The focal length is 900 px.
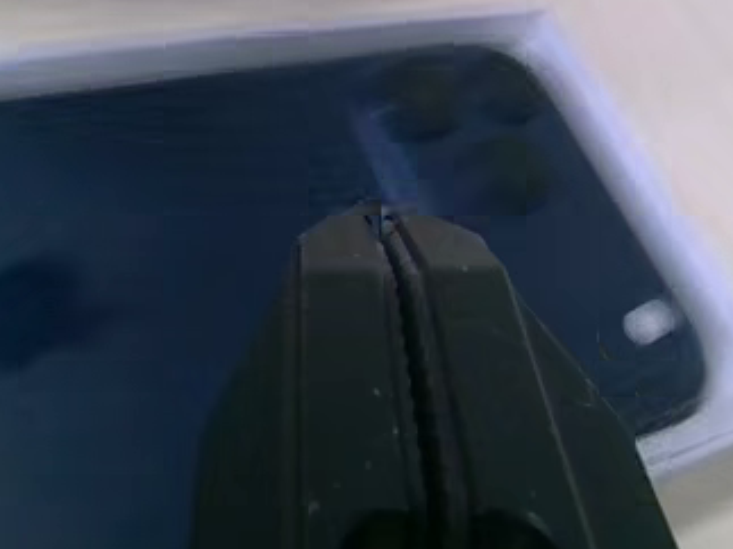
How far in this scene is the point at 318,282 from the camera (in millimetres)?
75

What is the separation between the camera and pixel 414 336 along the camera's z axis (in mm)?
72

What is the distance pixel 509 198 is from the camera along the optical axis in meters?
0.14

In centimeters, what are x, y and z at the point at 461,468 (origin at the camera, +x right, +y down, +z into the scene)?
(0.6, 1.3, 6.3)

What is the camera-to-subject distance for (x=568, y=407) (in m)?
0.07

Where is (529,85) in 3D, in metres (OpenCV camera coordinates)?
(0.032, -0.038, 0.178)

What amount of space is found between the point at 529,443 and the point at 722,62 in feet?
0.63

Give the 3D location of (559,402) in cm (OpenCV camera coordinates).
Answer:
(1.4, 0.9, 6.8)

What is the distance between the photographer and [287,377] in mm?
67

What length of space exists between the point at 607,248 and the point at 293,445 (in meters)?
0.10

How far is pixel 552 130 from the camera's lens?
7.07 inches

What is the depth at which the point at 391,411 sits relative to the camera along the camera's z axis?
0.07 m

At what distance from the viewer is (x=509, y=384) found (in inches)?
2.68

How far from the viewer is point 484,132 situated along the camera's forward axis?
0.482 feet
